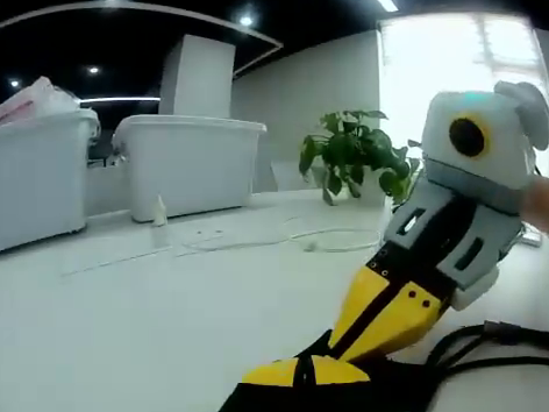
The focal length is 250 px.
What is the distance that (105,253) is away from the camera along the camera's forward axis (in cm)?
31.0

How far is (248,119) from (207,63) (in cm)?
135.1

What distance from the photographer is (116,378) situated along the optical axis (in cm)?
9.2

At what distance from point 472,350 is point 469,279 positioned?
6.2cm

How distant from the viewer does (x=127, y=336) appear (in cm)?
13.2

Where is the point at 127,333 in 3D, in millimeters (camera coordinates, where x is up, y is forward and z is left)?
(-85, 136, 110)

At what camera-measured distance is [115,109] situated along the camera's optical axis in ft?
13.499

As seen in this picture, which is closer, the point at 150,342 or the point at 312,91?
the point at 150,342

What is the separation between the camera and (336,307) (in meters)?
0.174

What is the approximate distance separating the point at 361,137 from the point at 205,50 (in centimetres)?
273.4

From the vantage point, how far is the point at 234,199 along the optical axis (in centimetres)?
68.3

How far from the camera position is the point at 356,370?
75mm

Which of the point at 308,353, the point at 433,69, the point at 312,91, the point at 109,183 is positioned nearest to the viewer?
the point at 308,353

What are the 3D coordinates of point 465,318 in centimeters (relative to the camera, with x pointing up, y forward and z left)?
(-8.4, 13.2, -14.8)

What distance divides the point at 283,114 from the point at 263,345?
3.377 m

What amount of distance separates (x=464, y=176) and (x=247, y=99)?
163.51 inches

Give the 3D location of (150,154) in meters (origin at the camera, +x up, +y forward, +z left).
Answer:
(0.123, 0.497, 0.280)

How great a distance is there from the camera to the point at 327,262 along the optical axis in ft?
0.895

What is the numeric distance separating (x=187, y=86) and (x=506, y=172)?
297.6 cm

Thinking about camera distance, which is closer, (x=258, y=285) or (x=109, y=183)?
(x=258, y=285)

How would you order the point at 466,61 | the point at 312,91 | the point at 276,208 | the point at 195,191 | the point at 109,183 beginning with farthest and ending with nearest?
the point at 312,91
the point at 466,61
the point at 109,183
the point at 276,208
the point at 195,191

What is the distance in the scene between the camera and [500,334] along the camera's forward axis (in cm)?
9.7

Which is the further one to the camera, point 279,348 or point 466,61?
point 466,61
